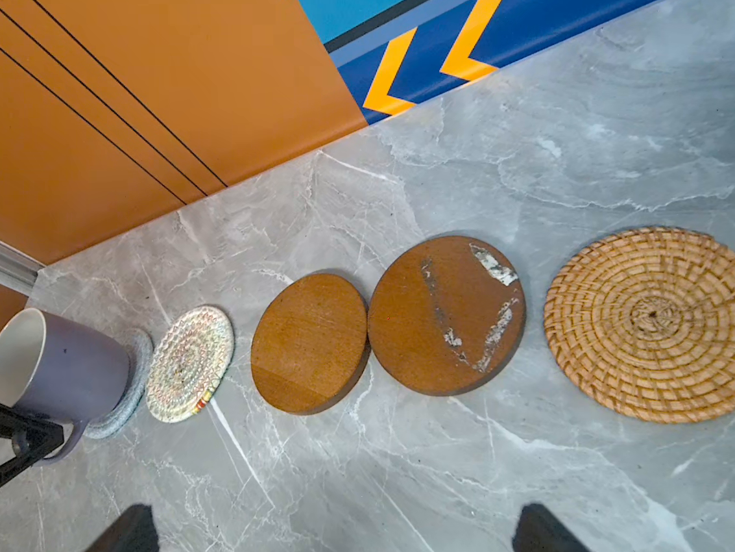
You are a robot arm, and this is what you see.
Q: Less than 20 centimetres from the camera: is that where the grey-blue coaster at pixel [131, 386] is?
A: Nope
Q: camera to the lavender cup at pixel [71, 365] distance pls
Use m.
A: 0.36 metres
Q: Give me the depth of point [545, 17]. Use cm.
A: 39 centimetres
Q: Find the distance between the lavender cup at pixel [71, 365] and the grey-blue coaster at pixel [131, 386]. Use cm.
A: 7 centimetres
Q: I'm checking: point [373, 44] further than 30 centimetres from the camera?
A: Yep
